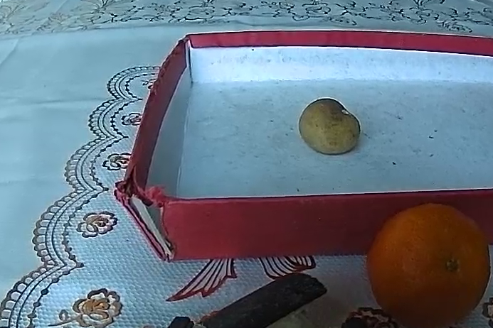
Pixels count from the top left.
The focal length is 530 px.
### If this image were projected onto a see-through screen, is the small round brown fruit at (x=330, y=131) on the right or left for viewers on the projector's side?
Right.

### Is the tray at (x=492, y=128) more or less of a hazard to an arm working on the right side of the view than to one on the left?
More.

